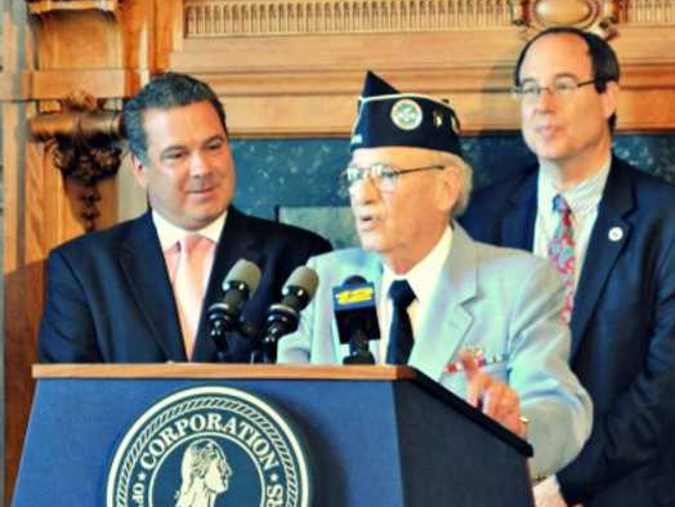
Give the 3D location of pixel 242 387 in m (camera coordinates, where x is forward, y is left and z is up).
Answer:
(3.14, 0.12, -0.18)

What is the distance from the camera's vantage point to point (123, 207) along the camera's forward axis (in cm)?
553

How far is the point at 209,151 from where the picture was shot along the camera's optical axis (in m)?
4.85

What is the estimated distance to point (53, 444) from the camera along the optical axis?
10.7 feet

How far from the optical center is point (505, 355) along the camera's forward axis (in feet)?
13.5

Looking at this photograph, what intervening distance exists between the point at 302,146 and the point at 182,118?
704mm

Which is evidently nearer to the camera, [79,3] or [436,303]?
[436,303]

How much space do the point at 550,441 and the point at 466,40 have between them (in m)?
1.66

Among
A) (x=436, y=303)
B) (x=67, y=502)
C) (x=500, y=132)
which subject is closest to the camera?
(x=67, y=502)

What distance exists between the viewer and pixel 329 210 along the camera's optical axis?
547cm

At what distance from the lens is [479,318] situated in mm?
4137

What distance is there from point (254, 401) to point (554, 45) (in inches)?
73.3

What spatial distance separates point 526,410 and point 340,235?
5.37 ft

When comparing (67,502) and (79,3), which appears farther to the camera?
(79,3)

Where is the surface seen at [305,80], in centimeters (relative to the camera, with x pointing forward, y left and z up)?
(541, 7, 39)

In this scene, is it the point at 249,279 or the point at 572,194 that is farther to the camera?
the point at 572,194

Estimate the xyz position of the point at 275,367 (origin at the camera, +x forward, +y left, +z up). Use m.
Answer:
(3.16, 0.08, -0.15)

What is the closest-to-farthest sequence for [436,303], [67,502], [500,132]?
[67,502] < [436,303] < [500,132]

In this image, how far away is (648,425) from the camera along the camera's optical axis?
4.67 meters

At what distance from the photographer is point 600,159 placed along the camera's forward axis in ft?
15.8

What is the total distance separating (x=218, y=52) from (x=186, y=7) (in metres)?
0.13

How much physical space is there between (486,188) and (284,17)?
702 mm

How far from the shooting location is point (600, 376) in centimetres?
473
